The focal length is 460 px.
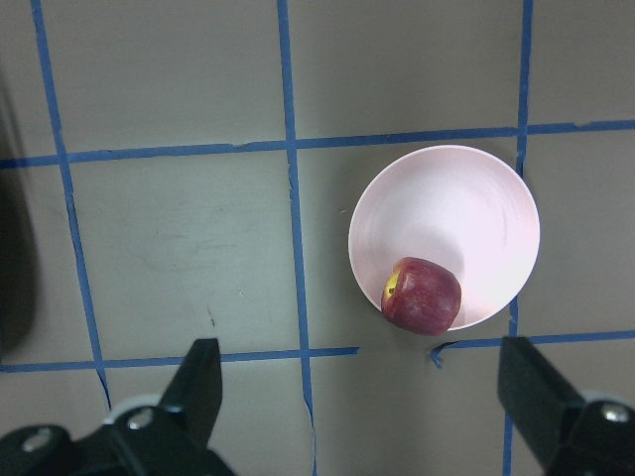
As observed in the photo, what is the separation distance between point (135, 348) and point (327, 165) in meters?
0.30

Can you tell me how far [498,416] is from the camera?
0.55 meters

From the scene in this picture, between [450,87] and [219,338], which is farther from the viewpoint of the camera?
[219,338]

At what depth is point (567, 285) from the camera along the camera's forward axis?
51.0cm

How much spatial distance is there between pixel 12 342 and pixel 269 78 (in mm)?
407

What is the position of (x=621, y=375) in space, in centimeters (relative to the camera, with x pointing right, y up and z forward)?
(34.4, -16.2, 53.7)

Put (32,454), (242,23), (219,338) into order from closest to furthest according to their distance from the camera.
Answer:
(32,454), (242,23), (219,338)

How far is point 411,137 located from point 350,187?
80 mm

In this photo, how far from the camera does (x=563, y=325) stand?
1.710 ft

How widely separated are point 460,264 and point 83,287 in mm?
408

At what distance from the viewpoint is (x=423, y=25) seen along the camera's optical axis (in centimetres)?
44.7

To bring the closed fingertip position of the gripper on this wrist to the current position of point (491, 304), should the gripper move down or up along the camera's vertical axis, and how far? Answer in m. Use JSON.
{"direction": "down", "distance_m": 0.034}

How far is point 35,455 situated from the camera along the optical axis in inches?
3.48

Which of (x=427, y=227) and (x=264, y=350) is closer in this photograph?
(x=427, y=227)

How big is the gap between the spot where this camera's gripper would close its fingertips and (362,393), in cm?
40.5

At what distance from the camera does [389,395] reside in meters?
0.54

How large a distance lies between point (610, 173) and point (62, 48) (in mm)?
565

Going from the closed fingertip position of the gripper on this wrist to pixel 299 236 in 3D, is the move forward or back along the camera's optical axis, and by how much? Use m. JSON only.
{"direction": "forward", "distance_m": 0.334}

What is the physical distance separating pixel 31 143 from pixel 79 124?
0.178 ft

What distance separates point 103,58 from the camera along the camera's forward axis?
0.45 m

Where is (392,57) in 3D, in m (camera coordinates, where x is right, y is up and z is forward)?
(0.065, 0.175, 0.453)

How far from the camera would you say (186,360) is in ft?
0.42

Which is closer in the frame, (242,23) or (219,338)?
(242,23)

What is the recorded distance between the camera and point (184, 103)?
1.512 ft

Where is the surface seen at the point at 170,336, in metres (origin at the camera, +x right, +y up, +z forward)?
(-0.173, -0.112, 0.518)

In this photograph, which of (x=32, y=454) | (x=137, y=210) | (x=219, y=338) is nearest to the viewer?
(x=32, y=454)

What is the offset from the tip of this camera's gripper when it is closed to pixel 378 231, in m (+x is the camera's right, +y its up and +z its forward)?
(0.044, 0.044, 0.325)
